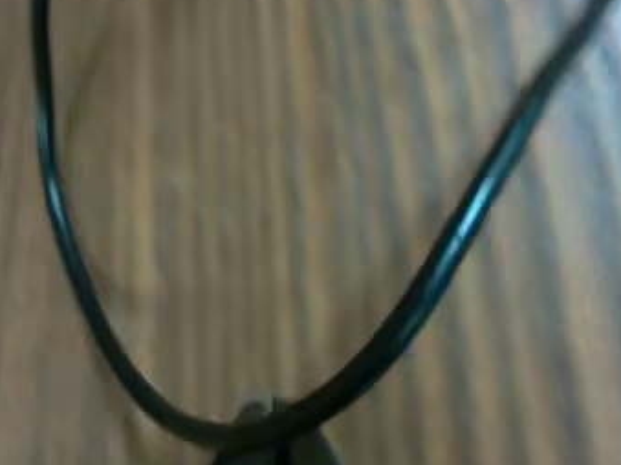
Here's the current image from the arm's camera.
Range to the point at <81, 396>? 11.4 centimeters
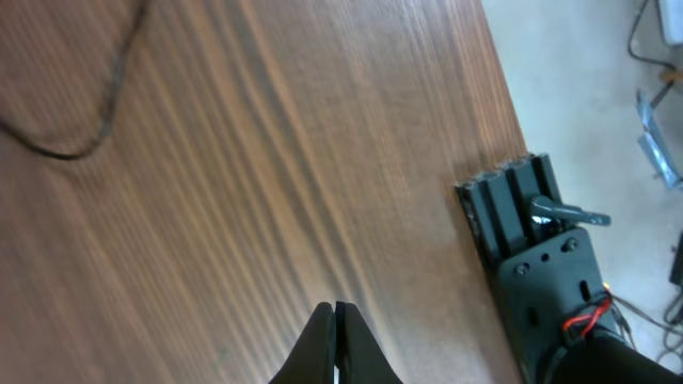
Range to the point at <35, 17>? 19.2 centimeters
